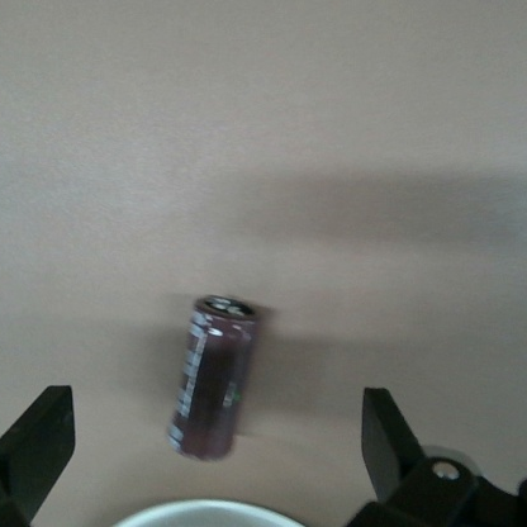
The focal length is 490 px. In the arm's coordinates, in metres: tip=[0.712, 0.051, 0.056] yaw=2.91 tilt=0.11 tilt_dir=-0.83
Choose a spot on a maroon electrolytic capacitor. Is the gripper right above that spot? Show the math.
Maroon electrolytic capacitor: at (223, 323)
Going straight down, the gripper lands at: (230, 380)
Offset right in the picture ≈ -0.002 m
Offset up in the picture ≈ 0.024 m
Picture right, in the arm's axes = (cos(yaw), sin(yaw)) = (cos(2.91), sin(2.91)) = (-0.973, 0.230)
Picture up, in the arm's axes = (-sin(yaw), cos(yaw)) = (-0.230, -0.973)
Move = offset right × picture right + offset up × picture up = -0.002 × (-0.973, 0.230) + 0.024 × (-0.230, -0.973) = (-0.004, -0.024) m
Target = tip + move = (0.712, 0.051) + (-0.004, -0.024) = (0.708, 0.027) m
Distance to move = √((-0.004)² + (-0.024)²) = 0.024 m
Lined up (within 0.02 m)? 0.024 ≥ 0.02, so no
